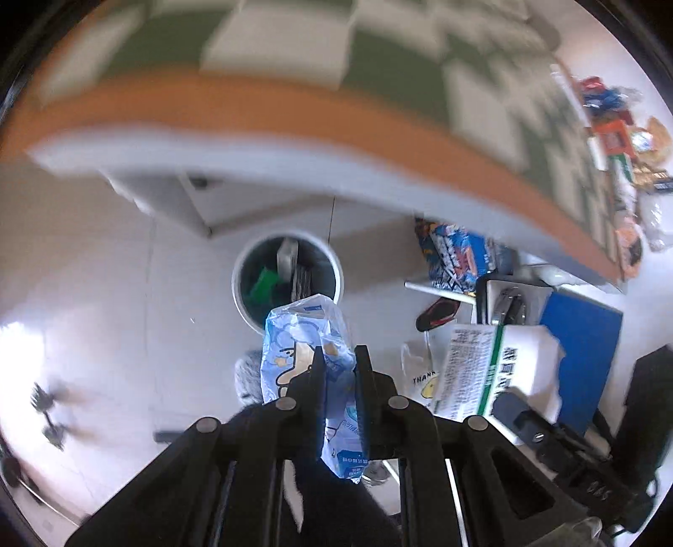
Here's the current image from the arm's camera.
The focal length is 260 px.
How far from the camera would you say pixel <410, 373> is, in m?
0.889
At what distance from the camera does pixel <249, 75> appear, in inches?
3.3
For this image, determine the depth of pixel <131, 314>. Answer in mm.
644
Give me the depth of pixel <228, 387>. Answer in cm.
75.4
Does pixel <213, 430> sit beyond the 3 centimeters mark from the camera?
Yes.
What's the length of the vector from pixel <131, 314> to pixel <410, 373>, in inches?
39.5
